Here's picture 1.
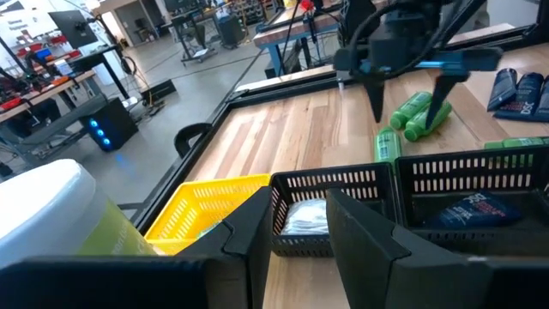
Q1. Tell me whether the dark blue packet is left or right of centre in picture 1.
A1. right

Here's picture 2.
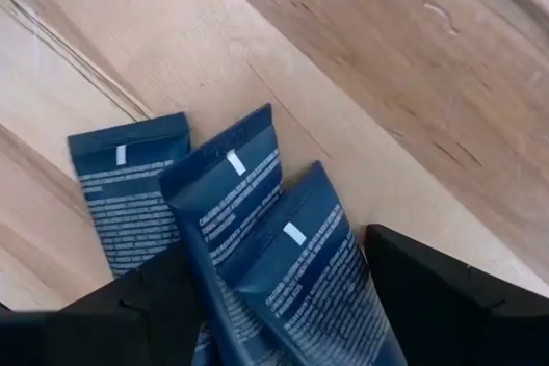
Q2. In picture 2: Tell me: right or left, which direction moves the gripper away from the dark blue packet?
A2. right

